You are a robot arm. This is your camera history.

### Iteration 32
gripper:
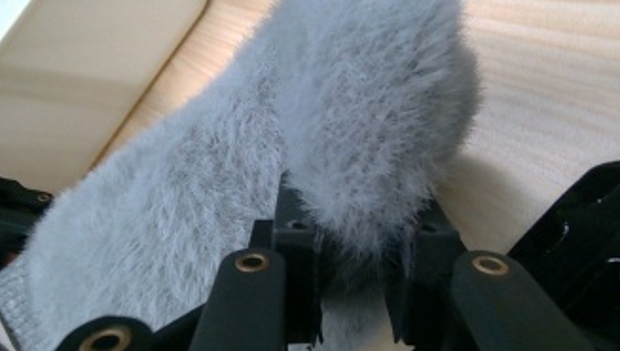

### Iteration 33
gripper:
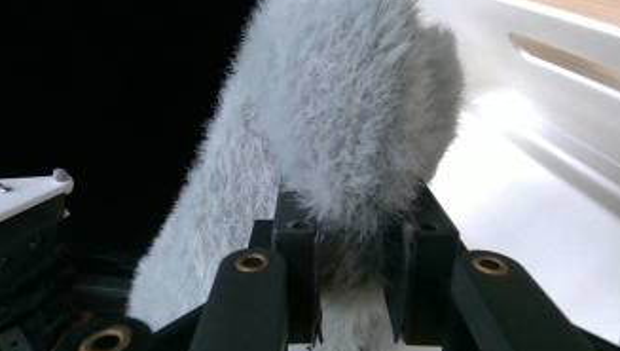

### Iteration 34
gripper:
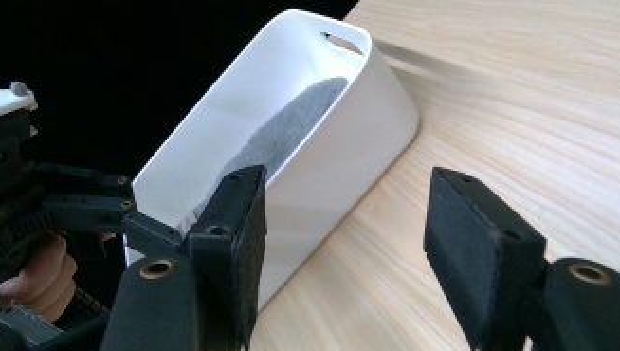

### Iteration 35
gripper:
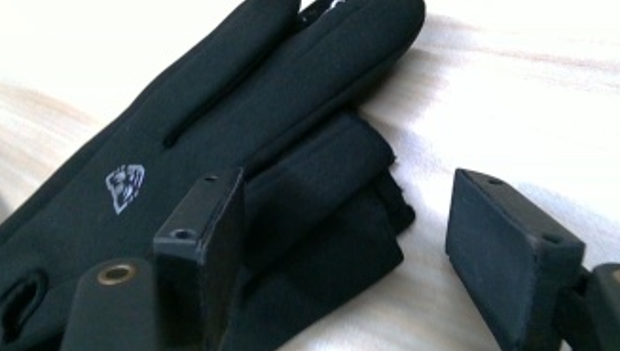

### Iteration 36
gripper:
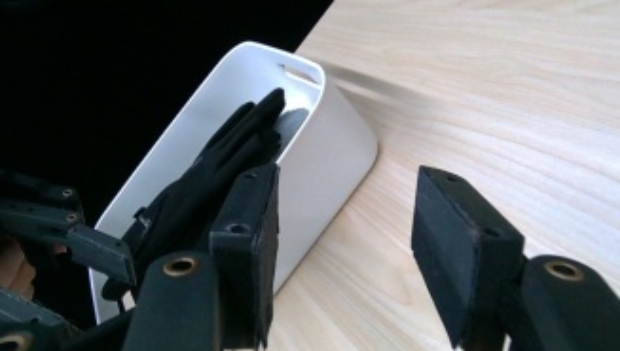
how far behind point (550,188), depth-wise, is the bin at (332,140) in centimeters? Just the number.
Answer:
5.5
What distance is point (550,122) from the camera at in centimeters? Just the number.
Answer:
28.0
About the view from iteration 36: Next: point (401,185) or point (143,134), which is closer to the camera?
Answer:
point (401,185)
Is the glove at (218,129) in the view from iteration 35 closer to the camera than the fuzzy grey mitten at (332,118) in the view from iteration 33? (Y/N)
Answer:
N
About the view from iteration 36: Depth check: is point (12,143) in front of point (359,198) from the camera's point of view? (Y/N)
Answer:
N
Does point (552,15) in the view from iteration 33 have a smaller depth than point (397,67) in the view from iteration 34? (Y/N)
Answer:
Y
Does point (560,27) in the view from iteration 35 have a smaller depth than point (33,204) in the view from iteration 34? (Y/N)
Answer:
Y
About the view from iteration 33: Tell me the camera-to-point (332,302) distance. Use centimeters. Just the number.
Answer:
9.3
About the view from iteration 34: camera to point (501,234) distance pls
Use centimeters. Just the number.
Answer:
7.0
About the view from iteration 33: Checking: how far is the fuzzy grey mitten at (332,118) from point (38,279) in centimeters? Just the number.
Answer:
22.1
